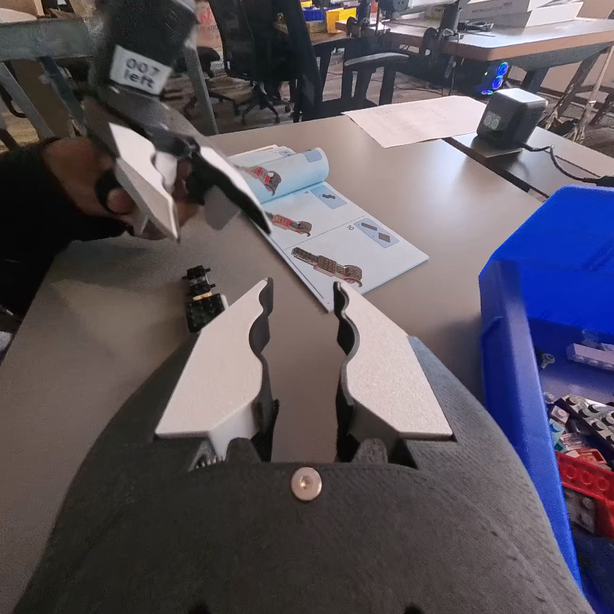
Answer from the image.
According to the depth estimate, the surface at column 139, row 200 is 6.6 inches from the camera.
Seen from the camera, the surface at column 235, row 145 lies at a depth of 18.7 inches.
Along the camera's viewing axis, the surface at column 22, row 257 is 10.8 inches out.
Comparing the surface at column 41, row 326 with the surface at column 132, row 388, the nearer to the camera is the surface at column 132, row 388.
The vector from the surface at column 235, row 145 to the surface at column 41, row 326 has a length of 16.2 inches.
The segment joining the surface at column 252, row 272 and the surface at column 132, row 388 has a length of 5.6 inches.
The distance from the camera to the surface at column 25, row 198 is 9.8 inches.
